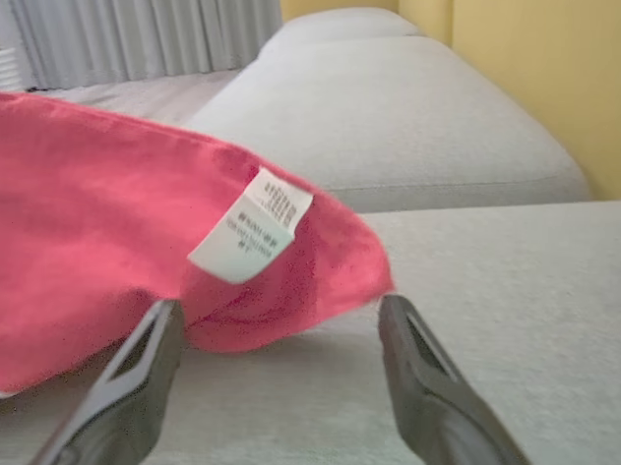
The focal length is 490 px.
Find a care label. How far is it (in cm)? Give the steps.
Position in the image: (252, 223)
Edge pixels: (217, 277), (291, 186)
Size in pixels = √((291 − 217)² + (277 − 186)²) = 117 px
Physical size ≈ 4.7 cm
Depth = focal length × physical size ÷ size in pixels = 490 × 4.7 ÷ 117 = 19.7 cm
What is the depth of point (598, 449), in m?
0.168
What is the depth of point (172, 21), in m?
3.379
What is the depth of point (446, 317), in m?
0.238
